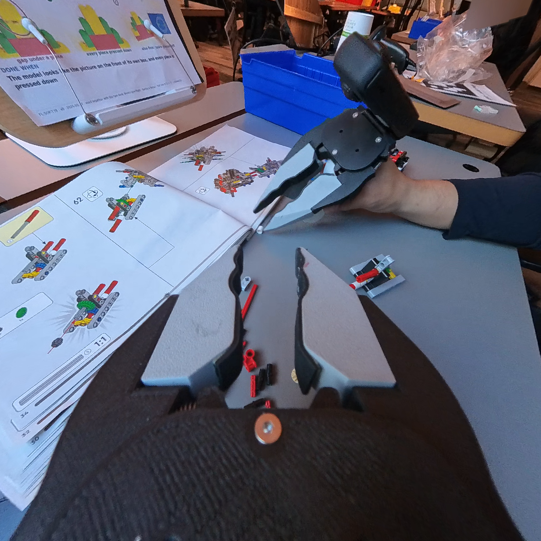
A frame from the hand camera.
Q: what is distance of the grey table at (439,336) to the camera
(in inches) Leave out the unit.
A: 9.1
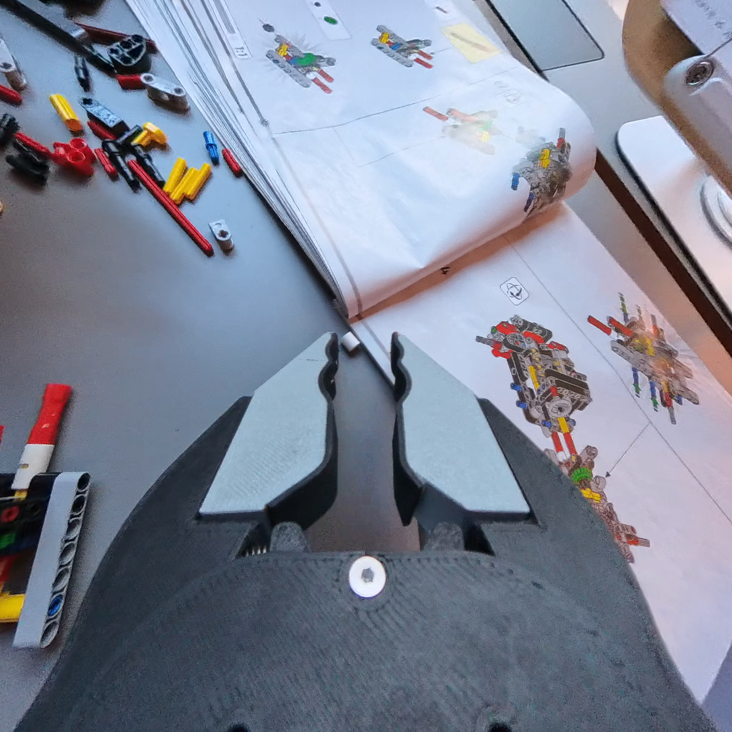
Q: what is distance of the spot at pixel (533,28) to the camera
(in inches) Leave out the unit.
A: 11.0
